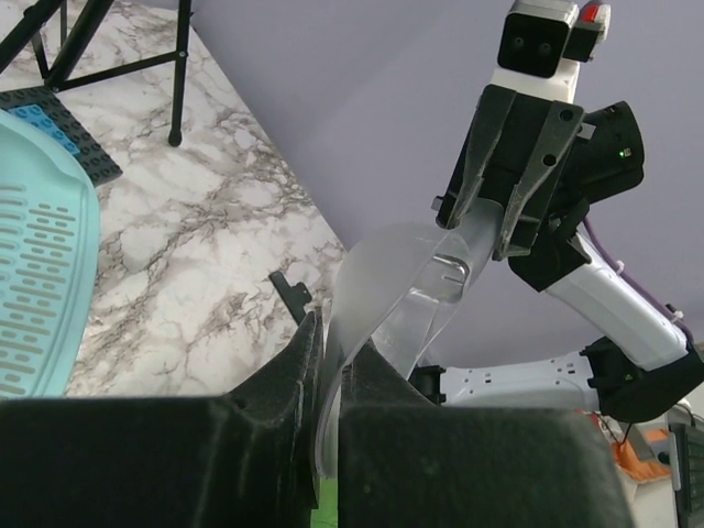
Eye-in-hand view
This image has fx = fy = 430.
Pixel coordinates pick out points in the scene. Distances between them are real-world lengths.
The distance from the point at (190, 188) to the point at (594, 67) is 63 cm.
The distance between the lens and the point at (542, 241) is 39 cm.
The point at (598, 118) appears at a camera distance of 34 cm.
Measured from the camera, the point at (595, 85) is 65 cm away.
Straight-line distance, the point at (314, 204) to the point at (598, 118): 60 cm.
The actual distance between the point at (542, 241) and the point at (166, 153) is close to 52 cm.
